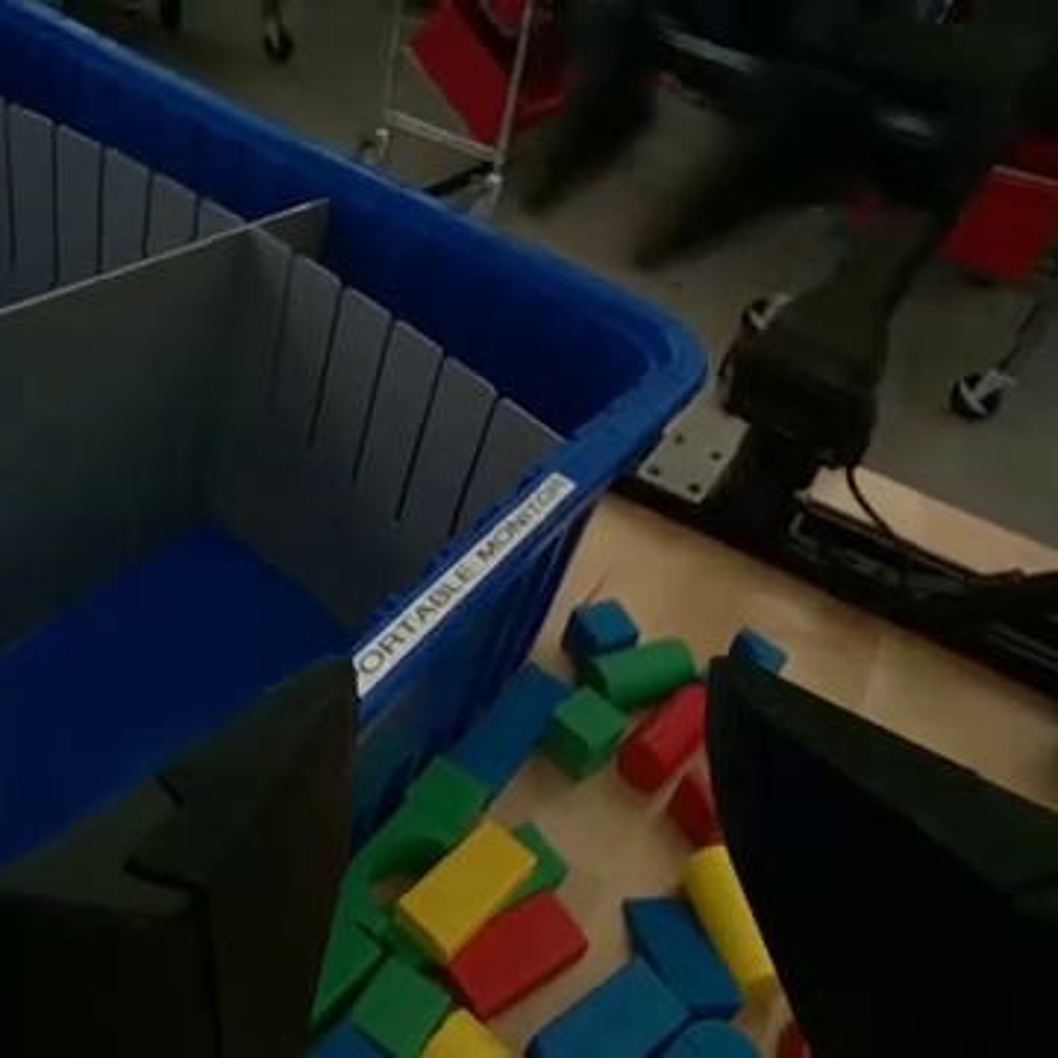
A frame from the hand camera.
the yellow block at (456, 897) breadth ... 0.030 m
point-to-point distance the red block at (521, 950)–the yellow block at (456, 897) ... 0.035 m
